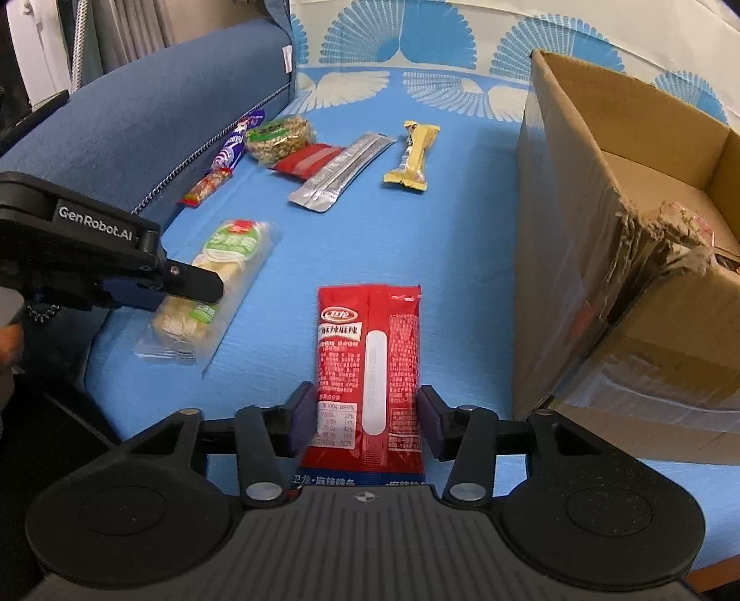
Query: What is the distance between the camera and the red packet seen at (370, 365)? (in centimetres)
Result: Somewhere near 15.3 centimetres.
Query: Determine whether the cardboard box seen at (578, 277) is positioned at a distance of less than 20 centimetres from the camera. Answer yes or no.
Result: yes
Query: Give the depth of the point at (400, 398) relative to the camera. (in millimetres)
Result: About 143 millimetres.
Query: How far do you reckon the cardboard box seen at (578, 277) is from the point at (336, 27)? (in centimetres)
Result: Somewhere around 63.3 centimetres.
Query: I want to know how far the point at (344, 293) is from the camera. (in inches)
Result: That's 7.1 inches.
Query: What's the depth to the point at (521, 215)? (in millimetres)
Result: Somewhere near 252 millimetres.
